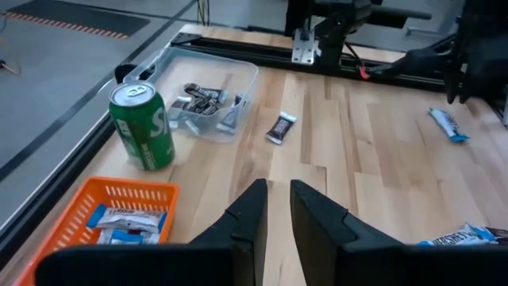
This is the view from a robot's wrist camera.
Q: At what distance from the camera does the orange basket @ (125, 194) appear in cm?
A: Approx. 31.1 centimetres
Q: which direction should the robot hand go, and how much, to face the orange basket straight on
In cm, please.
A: 16.9 centimetres left, 10.7 centimetres down
